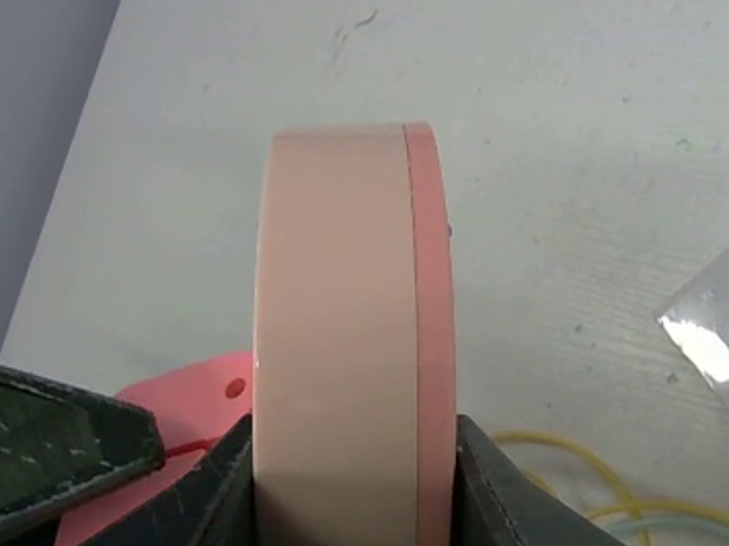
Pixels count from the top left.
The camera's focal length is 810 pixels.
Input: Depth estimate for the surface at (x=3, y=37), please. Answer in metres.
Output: ~0.652 metres
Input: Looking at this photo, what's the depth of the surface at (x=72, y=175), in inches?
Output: ~25.6 inches
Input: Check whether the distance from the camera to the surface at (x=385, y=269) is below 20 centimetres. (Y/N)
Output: Y
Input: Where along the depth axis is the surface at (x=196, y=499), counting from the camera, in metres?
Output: ~0.099 metres
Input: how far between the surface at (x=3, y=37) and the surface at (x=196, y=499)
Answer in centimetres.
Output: ~64.9 centimetres
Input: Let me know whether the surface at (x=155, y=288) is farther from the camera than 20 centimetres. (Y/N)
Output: Y
